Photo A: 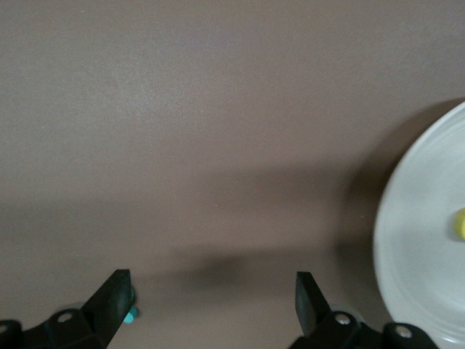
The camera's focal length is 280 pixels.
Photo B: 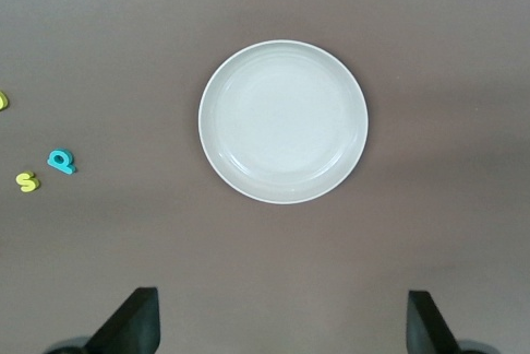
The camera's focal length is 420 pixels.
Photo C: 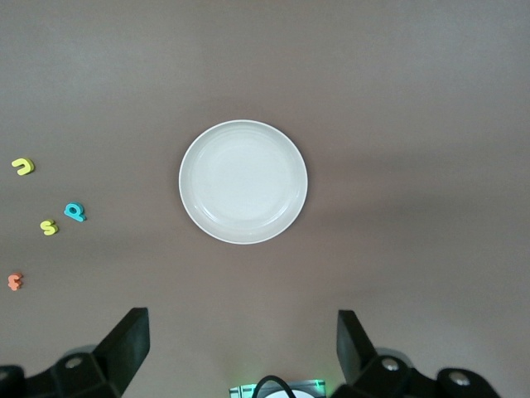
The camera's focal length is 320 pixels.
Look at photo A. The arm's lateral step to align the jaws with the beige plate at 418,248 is 0.14m right.
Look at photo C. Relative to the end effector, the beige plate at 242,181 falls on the left.
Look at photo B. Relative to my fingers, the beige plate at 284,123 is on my left.
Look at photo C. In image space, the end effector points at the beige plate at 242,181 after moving up.
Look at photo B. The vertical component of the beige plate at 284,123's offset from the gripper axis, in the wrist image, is 0.05m up.
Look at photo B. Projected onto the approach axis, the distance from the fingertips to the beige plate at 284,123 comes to 0.36m.
